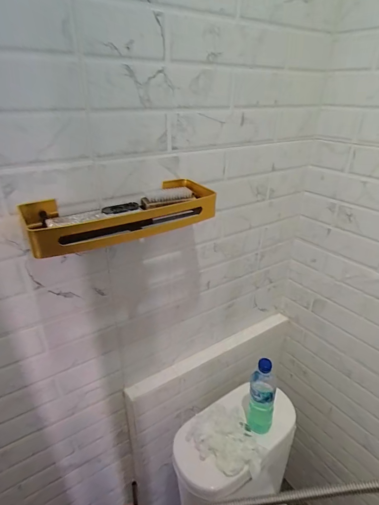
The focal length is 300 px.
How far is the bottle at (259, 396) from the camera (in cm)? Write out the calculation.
Edges: (266, 357), (258, 434)
Real size ≈ 19.7 cm
Size in the image = sqrt((266 - 258)^2 + (434 - 357)^2) = 77 px
Depth = focal length * real size / size in the image = 300 * 19.7 / 77 = 76.8 cm
